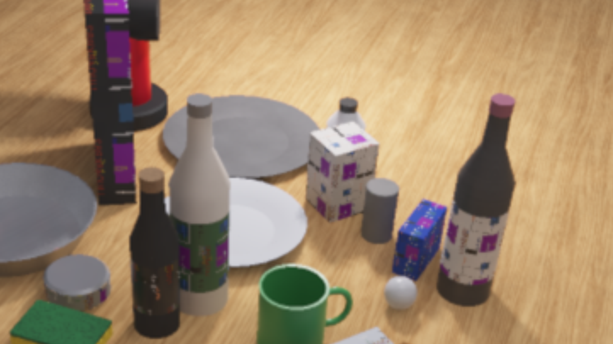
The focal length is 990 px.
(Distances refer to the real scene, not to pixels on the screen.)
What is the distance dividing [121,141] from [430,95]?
25.83 inches

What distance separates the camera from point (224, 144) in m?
1.648

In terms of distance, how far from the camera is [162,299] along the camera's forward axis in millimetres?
1215

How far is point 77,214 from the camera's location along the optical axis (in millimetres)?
1450

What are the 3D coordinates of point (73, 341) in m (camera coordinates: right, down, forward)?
(-0.284, 0.207, 1.199)

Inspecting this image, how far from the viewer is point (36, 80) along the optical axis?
5.895 feet

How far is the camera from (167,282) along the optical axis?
120.5 centimetres

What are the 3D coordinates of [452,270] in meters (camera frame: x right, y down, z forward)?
(0.197, 0.133, 1.321)

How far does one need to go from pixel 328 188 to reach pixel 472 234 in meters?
0.267

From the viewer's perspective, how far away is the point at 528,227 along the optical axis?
4.958 feet

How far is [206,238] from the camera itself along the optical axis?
1.223 metres

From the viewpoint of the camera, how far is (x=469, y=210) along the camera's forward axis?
1.263 metres

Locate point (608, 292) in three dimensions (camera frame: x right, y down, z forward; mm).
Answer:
(430, 171, 1389)

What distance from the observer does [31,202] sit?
1474 mm
